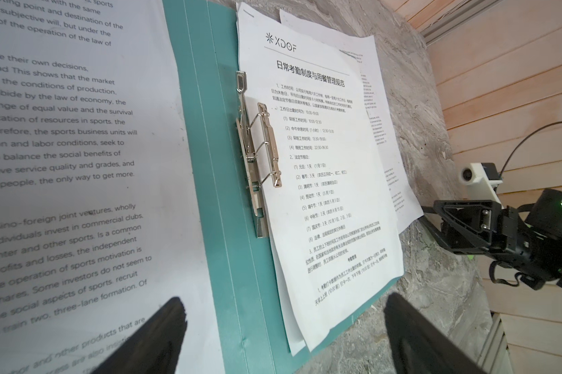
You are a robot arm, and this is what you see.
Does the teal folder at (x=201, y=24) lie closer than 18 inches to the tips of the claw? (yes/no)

yes

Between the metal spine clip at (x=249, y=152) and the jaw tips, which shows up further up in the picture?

the metal spine clip at (x=249, y=152)

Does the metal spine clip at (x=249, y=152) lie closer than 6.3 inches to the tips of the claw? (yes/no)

yes

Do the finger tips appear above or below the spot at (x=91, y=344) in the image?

above

